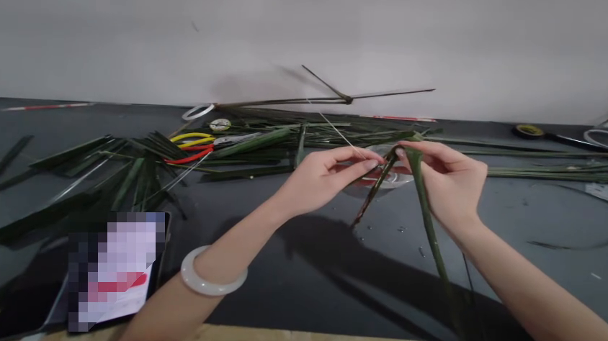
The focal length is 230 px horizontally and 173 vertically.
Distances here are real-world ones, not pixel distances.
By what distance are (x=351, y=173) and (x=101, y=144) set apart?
59.2cm

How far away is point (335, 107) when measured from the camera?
1.813ft

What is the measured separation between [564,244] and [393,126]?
0.391 metres

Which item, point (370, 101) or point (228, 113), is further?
point (228, 113)

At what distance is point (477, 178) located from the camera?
0.630ft

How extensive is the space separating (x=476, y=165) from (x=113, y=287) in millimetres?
491

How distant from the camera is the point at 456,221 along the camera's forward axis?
0.671 ft

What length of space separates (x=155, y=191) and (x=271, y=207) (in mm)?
329

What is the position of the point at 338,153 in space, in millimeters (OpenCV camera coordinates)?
(34, -23, 221)

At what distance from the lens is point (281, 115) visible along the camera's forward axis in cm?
56.5

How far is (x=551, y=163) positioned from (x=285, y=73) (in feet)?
2.083

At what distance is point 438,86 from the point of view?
1.627 ft

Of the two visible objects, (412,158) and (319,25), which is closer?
(412,158)

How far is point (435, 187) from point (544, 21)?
25.32 inches

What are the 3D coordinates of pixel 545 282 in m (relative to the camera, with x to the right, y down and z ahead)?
(0.224, 0.138, 0.200)

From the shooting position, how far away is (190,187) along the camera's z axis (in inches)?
17.95

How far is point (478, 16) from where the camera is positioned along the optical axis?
1.391 feet

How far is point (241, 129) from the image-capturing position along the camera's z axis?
0.520m

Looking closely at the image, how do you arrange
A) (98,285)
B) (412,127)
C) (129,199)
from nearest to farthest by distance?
(98,285) → (129,199) → (412,127)

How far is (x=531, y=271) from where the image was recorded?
201 mm

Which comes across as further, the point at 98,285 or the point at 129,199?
the point at 129,199

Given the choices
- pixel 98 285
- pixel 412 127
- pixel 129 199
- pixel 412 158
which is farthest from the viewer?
pixel 412 127

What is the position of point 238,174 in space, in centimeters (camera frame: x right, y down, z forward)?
(-12.7, 0.8, 46.5)
